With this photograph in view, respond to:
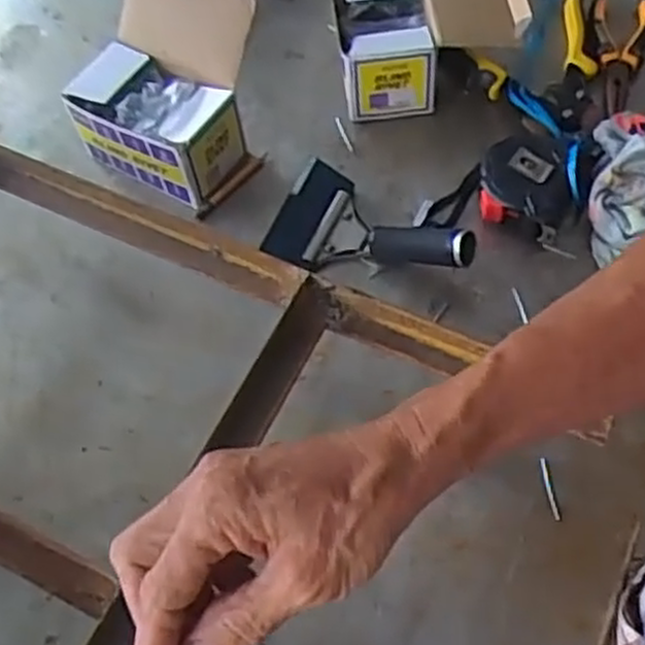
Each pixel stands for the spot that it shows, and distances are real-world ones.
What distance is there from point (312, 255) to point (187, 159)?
129 millimetres

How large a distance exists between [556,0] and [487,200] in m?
0.285

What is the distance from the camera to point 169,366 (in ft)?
2.094

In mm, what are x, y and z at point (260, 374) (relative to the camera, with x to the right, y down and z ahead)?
(-43, 36, 560)

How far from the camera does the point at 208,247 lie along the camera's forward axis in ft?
1.978

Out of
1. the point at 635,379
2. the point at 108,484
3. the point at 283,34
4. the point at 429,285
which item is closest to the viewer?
the point at 635,379

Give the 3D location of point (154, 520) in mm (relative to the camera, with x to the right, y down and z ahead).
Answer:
(-70, 82, 342)

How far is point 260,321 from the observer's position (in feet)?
2.198

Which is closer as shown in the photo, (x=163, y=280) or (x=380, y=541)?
(x=380, y=541)

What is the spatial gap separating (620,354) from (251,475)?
164 millimetres

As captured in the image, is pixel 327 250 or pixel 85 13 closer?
pixel 327 250

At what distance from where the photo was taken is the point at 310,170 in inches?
28.39

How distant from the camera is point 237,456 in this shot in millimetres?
334

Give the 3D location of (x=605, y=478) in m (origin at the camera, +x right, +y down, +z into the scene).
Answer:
(0.199, 0.110, 0.572)

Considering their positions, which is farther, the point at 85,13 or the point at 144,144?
the point at 85,13

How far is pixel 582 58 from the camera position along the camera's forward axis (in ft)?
2.441

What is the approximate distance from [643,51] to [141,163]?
475mm

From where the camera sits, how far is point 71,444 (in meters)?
0.618

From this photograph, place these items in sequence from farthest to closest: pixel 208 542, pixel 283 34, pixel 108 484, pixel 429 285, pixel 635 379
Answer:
pixel 283 34 > pixel 429 285 > pixel 108 484 > pixel 635 379 > pixel 208 542

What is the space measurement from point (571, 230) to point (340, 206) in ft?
0.650

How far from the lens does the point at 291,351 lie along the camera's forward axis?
559mm

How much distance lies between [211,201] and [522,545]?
376mm

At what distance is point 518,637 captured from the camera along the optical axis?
0.531 metres
